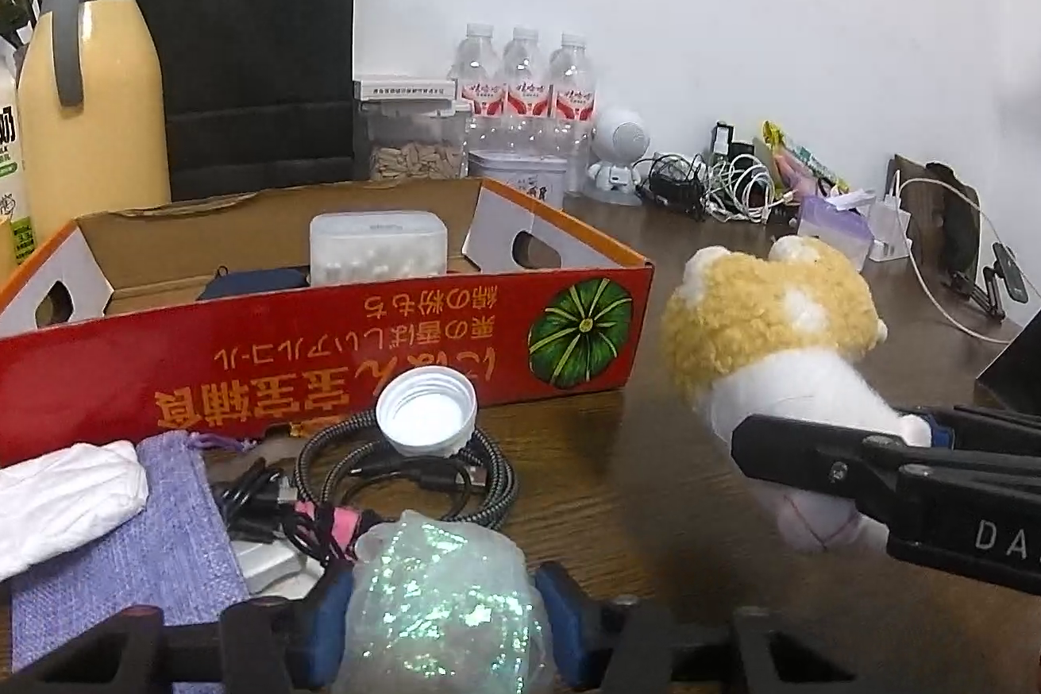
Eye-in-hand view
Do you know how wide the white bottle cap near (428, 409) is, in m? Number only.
0.042

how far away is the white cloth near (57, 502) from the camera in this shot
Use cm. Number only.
18.2

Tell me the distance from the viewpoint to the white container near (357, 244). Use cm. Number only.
25.5

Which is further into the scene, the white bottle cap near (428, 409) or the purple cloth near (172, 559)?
white bottle cap

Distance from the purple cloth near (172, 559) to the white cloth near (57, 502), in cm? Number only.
6.1

